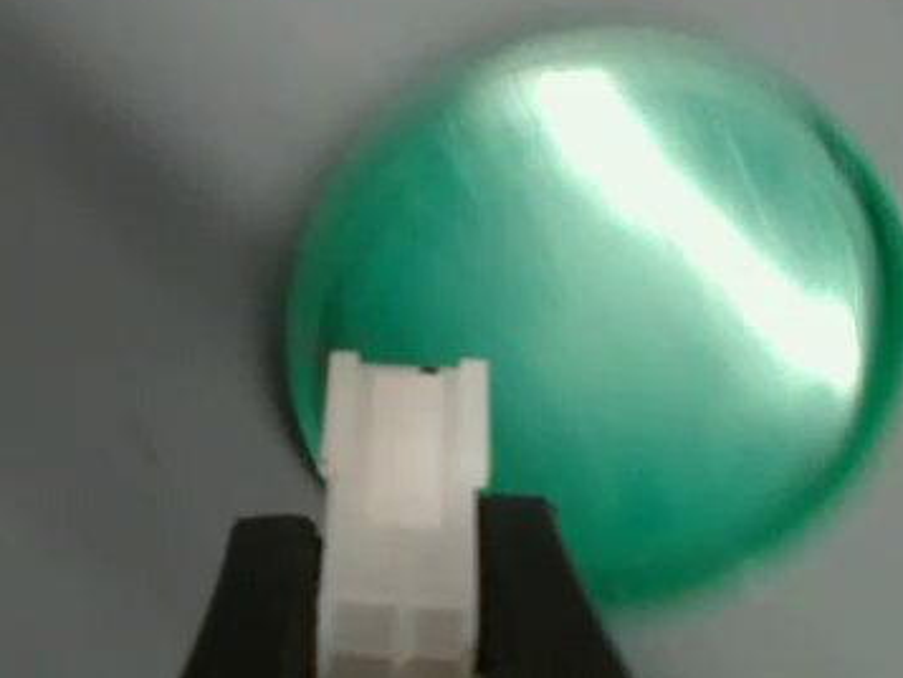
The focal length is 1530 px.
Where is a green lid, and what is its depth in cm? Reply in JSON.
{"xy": [618, 216], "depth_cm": 21.1}
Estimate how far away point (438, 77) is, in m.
0.205
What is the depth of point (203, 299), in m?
0.211
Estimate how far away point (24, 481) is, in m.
0.216
